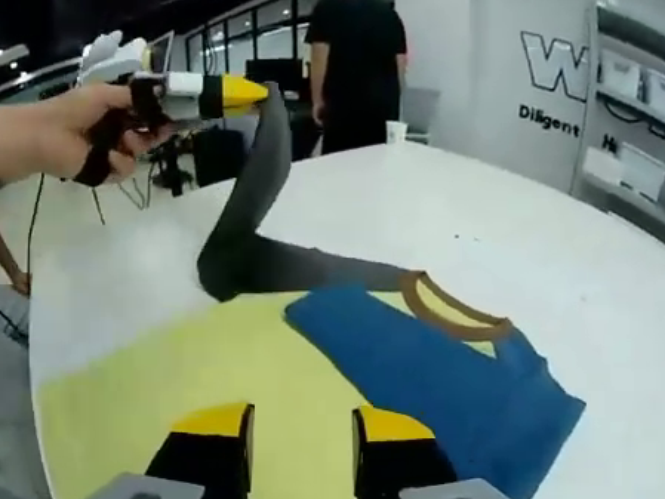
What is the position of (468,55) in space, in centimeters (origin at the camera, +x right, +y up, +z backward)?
(108.9, 148.4, -191.5)

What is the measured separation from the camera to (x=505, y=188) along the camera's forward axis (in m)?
0.721

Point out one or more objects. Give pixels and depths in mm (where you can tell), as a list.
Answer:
- yellow template (145, 390): 217 mm
- dark grey sleeve (246, 197)
- white table (634, 325)
- brown collar (456, 316): 315 mm

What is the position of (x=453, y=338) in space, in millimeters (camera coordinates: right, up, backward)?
(122, -86, -287)

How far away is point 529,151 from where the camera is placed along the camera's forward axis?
6.832ft

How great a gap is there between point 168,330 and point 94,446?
0.145m

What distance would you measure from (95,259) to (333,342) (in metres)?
0.390

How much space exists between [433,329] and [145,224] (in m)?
0.490

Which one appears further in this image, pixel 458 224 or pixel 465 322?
pixel 458 224

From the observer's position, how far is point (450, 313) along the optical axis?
31.9 cm

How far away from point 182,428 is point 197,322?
0.772 feet

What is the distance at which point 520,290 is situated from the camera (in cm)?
36.0

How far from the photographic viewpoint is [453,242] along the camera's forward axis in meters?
0.460

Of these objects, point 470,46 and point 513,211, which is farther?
point 470,46

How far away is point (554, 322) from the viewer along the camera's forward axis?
0.309m

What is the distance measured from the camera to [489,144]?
7.538 ft

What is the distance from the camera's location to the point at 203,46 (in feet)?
16.340

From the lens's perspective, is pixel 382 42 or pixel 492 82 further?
pixel 492 82
